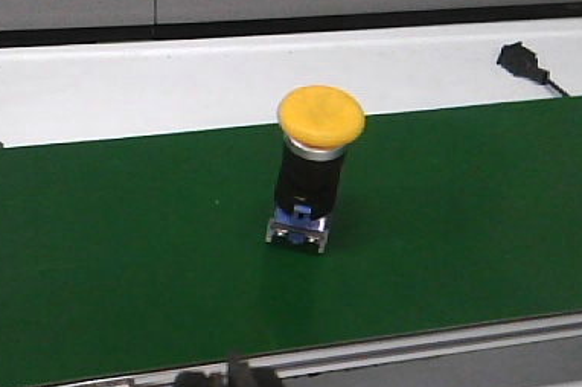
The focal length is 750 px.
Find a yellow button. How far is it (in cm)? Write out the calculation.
Location: (320, 118)
Endpoints: (279, 117), (364, 117)
Apparent span = 364 - 279 = 85 px
Real span ≈ 3.5 cm
Distance = focal length × real span / apparent span = 750 × 3.5 / 85 = 30.9 cm
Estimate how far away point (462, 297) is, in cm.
35.6
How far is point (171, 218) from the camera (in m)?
0.378
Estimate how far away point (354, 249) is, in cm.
37.2
